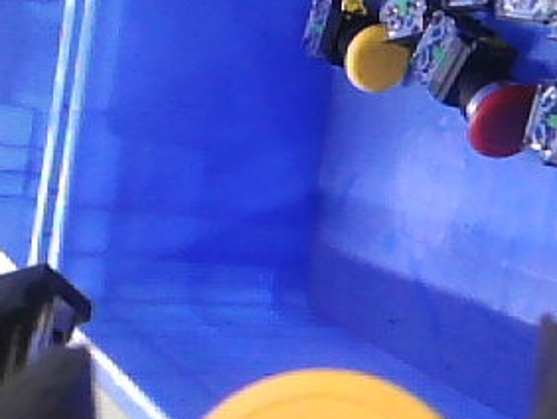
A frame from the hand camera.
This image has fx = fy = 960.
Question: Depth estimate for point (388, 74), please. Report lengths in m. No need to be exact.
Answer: 0.49 m

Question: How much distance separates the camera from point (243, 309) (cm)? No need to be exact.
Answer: 56 cm

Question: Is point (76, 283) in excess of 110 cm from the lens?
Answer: No

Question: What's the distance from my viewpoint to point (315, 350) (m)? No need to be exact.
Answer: 0.49 m

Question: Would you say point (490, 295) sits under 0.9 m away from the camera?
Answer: Yes

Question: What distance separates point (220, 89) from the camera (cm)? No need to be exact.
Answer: 55 cm

